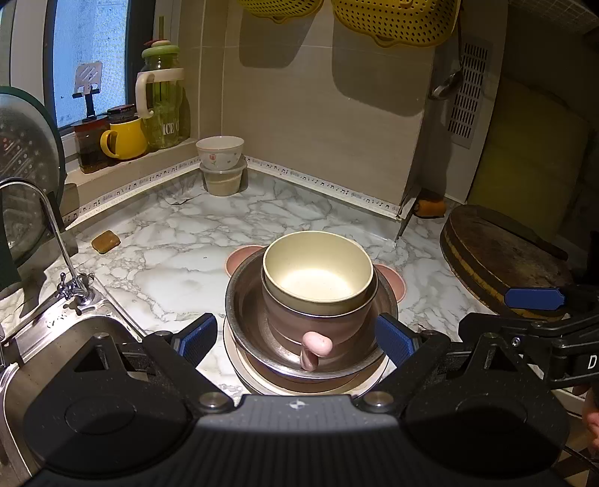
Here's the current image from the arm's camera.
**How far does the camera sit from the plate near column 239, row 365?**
Around 10.8 in.

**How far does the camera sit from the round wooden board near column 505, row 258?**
Around 17.2 in.

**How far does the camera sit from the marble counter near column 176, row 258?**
Around 17.6 in.

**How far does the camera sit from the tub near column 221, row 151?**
Around 21.6 in.

